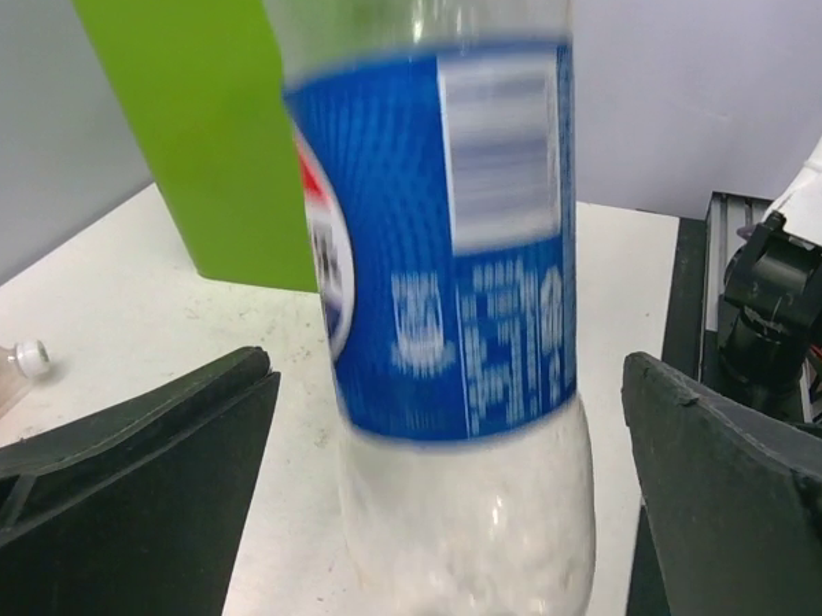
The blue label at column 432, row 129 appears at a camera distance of ten centimetres.
